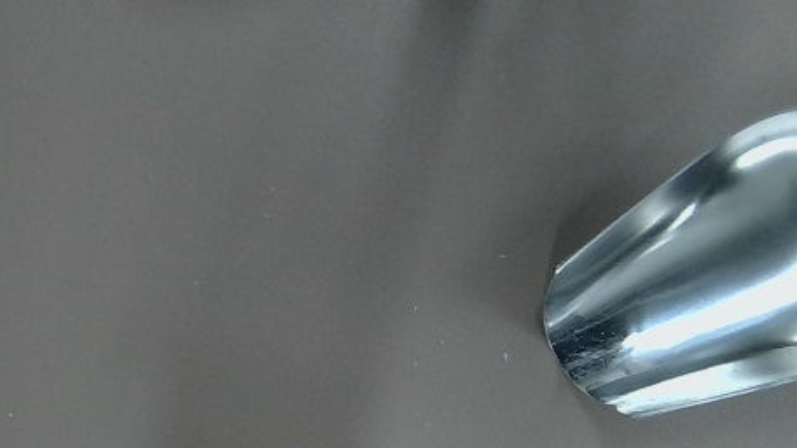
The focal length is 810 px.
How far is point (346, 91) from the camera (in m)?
0.357
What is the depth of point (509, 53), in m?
0.348
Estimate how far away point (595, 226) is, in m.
0.344
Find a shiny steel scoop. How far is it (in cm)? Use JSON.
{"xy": [722, 289], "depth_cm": 32.3}
